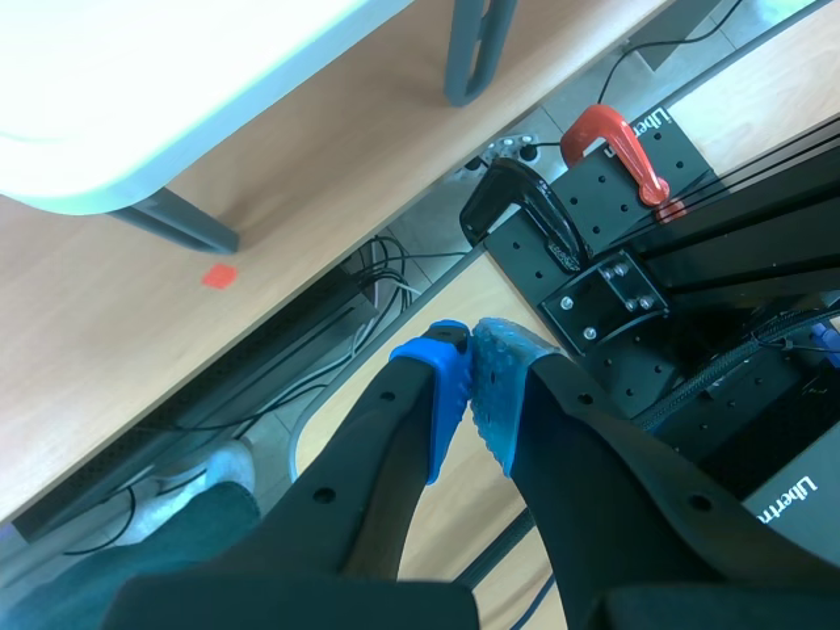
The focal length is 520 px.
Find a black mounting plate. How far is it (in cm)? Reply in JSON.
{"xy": [597, 281], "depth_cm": 39.9}
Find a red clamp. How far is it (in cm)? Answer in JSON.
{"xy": [616, 143], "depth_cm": 41.1}
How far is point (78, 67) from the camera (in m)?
0.20
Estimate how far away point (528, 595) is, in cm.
41.5
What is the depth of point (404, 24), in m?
0.43
